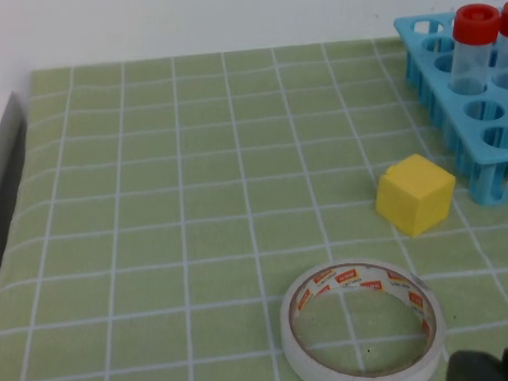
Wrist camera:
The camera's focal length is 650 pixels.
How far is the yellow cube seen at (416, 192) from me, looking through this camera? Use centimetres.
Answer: ~44.6 cm.
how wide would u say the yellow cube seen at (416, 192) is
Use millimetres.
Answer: ~58 mm.
